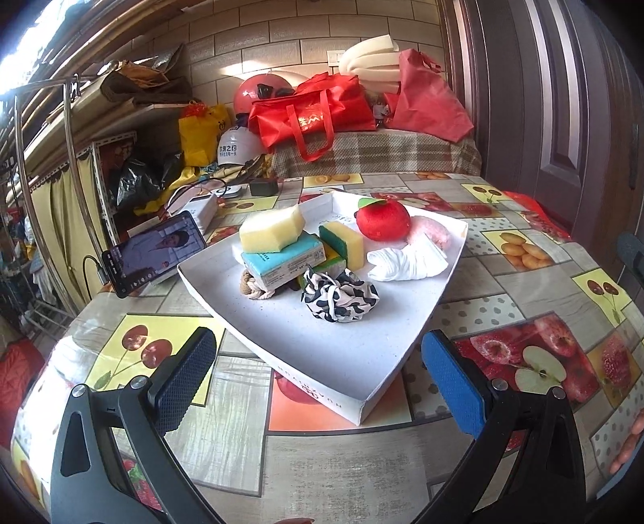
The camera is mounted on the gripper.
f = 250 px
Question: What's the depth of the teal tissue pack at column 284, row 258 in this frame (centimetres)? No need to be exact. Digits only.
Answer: 23

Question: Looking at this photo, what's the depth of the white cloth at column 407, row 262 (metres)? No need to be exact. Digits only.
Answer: 0.25

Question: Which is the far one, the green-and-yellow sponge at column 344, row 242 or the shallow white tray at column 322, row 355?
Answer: green-and-yellow sponge

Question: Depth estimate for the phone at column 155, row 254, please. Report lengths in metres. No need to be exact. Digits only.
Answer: 0.30

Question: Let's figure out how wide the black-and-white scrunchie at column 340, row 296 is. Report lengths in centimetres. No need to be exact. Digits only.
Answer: 7

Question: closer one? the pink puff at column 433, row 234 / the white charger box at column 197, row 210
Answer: pink puff

